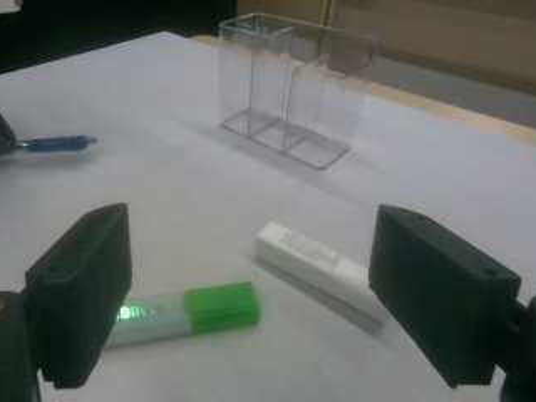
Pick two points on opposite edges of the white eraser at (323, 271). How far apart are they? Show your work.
True size ≈ 2.3 cm
Edge pixels: (316, 286), (334, 252)
Apparent size = √((334 − 316)² + (286 − 252)²) = 38 px
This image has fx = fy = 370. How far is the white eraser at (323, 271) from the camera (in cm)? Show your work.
Distance = focal length × true size ÷ apparent size = 370 × 2.3 ÷ 38 = 22.4 cm
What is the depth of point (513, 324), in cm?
6.5
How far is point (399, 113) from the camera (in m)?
0.417
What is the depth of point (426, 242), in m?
0.078
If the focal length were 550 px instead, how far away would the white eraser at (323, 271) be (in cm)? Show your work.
Distance = focal length × true size ÷ apparent size = 550 × 2.3 ÷ 38 = 33.3 cm
